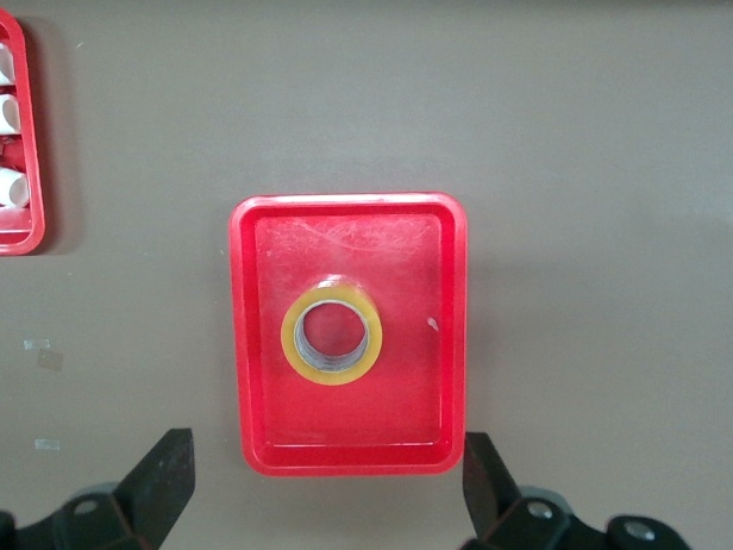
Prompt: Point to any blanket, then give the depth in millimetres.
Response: Not in the image

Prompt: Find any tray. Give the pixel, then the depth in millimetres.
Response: column 337, row 423, 571 millimetres

